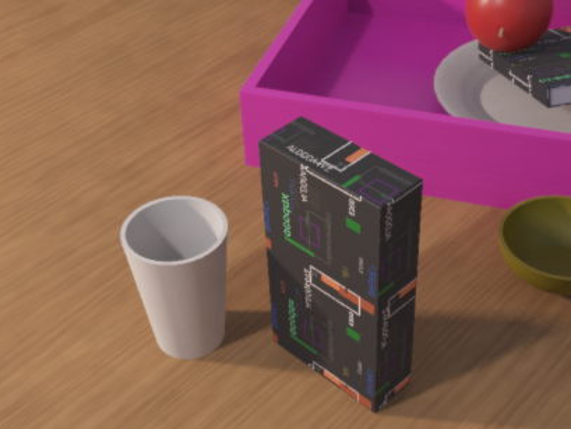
Query: Compute the depth of the bowl seen at (x=564, y=243) in camera coordinates.
Result: roughly 73.2 cm
Query: Please tell me whether the cup seen at (x=183, y=285) or the spot at (x=335, y=23) is farther from the camera.
Result: the spot at (x=335, y=23)
Query: Checking: how far is the box seen at (x=341, y=257) from my camera right now?
Result: roughly 55.9 cm
